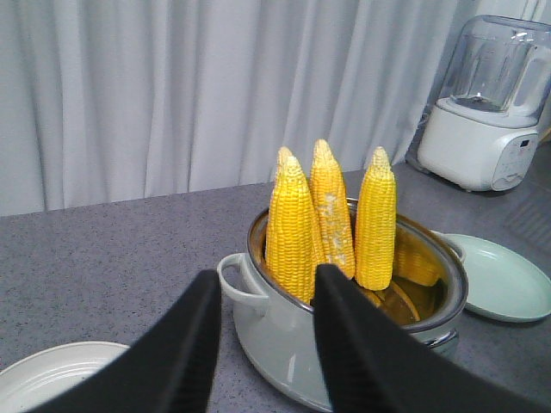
how far till the fingertips are even with the corn @ [292, 224]
(in centimeters) Round it. Reply in plain English.
Along the gripper's pointing direction, the corn @ [292, 224] lies ahead of the fingertips by 28 centimetres.

Is the corn @ [292, 224] located at the right of the gripper, in this picture? Write 1 for yes and 0 for no.
1

